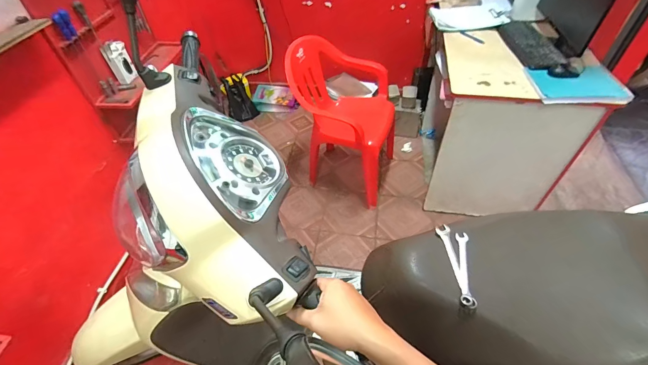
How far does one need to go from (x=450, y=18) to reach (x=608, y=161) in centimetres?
135.3

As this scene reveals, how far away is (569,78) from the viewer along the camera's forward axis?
1.243 metres

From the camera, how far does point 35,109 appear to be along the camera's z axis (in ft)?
3.925

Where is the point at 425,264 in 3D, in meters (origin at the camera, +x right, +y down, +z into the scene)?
(0.207, 0.167, 0.659)

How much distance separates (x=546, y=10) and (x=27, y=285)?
2.467 meters

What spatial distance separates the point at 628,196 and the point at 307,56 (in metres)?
1.975

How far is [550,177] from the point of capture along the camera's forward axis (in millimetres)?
1478

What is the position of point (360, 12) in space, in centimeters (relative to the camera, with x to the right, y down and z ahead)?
(25.5, -119.2, 226.2)

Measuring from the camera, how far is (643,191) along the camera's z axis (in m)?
1.975

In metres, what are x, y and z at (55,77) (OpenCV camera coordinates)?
(-1.032, -0.402, 1.241)

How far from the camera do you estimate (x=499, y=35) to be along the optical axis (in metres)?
1.568

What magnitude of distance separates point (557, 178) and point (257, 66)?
2.089m

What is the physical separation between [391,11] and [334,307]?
2.278 metres

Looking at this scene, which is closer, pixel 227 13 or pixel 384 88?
pixel 384 88

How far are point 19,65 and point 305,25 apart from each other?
1.651 meters

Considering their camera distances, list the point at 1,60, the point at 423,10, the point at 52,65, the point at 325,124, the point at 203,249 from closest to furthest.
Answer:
the point at 203,249, the point at 1,60, the point at 52,65, the point at 325,124, the point at 423,10

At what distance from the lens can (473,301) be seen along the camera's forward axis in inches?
22.27

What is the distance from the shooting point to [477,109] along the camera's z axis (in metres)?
1.299

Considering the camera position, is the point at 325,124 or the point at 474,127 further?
the point at 325,124

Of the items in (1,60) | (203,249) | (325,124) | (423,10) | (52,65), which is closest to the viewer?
(203,249)

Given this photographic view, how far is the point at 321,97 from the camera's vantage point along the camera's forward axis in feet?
5.735

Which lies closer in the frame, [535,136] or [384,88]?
[535,136]

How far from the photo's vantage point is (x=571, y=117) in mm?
1236
